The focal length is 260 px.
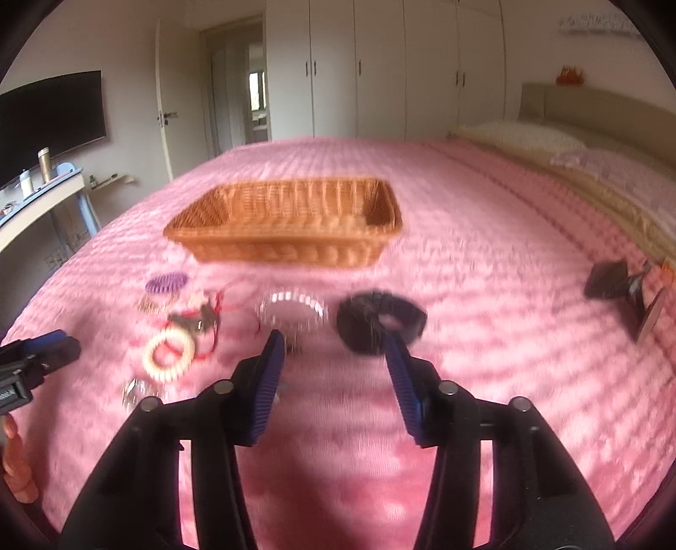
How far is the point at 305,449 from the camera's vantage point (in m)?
0.138

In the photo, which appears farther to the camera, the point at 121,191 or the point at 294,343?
the point at 121,191

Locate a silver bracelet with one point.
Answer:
[294,311]

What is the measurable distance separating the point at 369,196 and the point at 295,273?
0.607 feet

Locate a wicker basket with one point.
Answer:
[291,221]

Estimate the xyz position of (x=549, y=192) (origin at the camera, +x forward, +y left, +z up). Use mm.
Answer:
(554, -629, 245)

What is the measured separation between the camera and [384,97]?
174.9 centimetres

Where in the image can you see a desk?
[37, 198]

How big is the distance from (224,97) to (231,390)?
432.3cm

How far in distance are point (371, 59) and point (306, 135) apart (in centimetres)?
87.8

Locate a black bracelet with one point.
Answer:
(380, 319)

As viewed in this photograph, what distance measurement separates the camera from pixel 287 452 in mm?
136

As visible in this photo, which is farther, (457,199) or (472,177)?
(472,177)

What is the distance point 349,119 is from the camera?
1.870 metres

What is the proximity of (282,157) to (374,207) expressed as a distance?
0.661 m

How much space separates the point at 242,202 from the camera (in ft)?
1.372

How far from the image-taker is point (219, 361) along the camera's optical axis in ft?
0.640

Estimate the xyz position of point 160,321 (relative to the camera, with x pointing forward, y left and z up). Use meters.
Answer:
(0.227, 0.187, -0.050)

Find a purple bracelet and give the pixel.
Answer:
[167, 282]

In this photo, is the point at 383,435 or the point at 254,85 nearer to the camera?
the point at 383,435

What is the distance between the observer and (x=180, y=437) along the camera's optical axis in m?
0.061

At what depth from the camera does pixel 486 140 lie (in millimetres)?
1007

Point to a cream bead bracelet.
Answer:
(168, 353)
